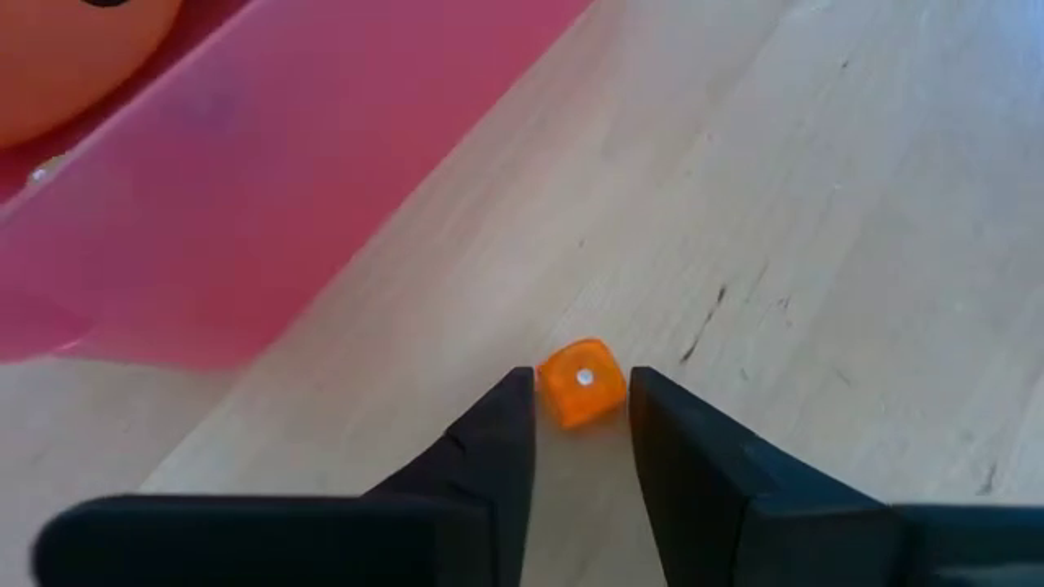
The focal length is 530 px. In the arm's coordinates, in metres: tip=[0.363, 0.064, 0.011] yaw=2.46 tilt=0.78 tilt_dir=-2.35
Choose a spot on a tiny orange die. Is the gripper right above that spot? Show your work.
Tiny orange die: pixel (581, 383)
Going straight down, the gripper lands at: (576, 391)
Offset right in the picture: about 0.001 m
Offset up in the picture: about 0.001 m
Picture right, in the arm's axes = (cos(yaw), sin(yaw)) = (cos(2.46), sin(2.46)) = (-0.777, 0.630)
Picture up, in the arm's axes = (-sin(yaw), cos(yaw)) = (-0.630, -0.777)
Move = offset right * picture right + offset up * picture up = 0.001 * (-0.777, 0.630) + 0.001 * (-0.630, -0.777) = (-0.001, 0.000) m
New position = tip + move = (0.363, 0.064) + (-0.001, 0.000) = (0.362, 0.064) m
Distance to move = sqrt((-0.001)^2 + 0.000^2) = 0.001 m
Lined up (within 0.02 m)? 0.001 < 0.02, so yes
